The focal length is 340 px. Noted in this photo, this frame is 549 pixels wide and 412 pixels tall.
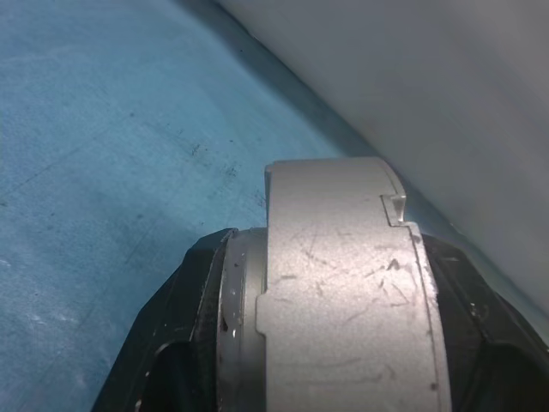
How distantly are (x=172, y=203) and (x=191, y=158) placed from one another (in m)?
0.031

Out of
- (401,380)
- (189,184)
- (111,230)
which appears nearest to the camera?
(401,380)

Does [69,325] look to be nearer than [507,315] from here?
No

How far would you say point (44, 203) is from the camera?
105mm

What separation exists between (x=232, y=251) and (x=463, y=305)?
1.89 inches

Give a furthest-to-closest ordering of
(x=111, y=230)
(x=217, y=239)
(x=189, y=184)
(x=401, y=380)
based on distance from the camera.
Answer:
1. (x=189, y=184)
2. (x=111, y=230)
3. (x=217, y=239)
4. (x=401, y=380)

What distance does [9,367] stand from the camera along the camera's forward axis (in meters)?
0.082

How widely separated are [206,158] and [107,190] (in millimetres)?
53

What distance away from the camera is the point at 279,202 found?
0.243ft

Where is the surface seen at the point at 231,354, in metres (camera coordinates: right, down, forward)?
(-0.008, 0.027, 0.063)

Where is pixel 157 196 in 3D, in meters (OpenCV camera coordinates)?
(-0.047, -0.005, 0.133)

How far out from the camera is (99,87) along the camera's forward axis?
14.7cm

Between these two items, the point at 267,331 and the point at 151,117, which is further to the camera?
the point at 151,117

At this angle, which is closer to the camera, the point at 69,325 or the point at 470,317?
the point at 470,317

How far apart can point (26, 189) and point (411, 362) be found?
11.6 cm

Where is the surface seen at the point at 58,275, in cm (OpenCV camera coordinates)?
(-6.3, 1.9, 9.7)

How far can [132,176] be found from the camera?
0.131 meters

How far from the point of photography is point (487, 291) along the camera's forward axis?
6.8 centimetres

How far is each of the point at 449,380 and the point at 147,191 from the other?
11.5 cm

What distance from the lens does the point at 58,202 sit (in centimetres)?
10.8

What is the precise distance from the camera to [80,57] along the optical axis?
150mm

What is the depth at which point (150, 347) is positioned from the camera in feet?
0.193

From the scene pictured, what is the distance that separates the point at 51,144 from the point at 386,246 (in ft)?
0.385
